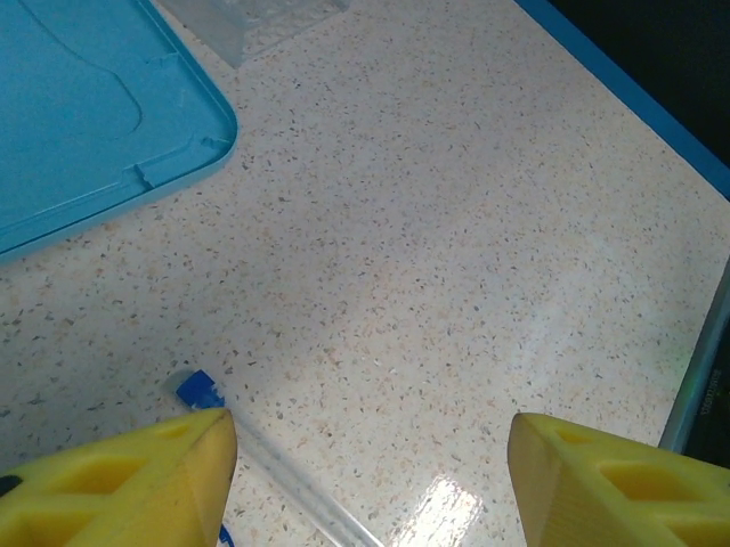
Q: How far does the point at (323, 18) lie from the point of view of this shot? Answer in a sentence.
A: Measured from the camera, the point at (323, 18) is 36.0 centimetres away.
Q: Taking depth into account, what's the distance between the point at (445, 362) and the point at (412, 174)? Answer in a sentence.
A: The Euclidean distance from the point at (445, 362) to the point at (412, 174) measures 13.8 centimetres.
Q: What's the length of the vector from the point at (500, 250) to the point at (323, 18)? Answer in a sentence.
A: Between the point at (500, 250) and the point at (323, 18), the distance is 23.6 centimetres.
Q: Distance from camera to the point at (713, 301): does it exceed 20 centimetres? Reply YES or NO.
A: YES
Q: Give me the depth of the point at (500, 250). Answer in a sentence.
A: The camera's distance to the point at (500, 250) comes out to 32.1 centimetres.
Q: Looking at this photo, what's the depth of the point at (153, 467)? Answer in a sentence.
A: The distance between the lens and the point at (153, 467) is 6.6 centimetres.
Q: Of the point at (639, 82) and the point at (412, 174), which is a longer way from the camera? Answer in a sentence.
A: Of the pair the point at (639, 82) and the point at (412, 174), the one farther out is the point at (639, 82).
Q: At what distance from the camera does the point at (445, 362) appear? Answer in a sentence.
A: Measured from the camera, the point at (445, 362) is 26.8 centimetres away.
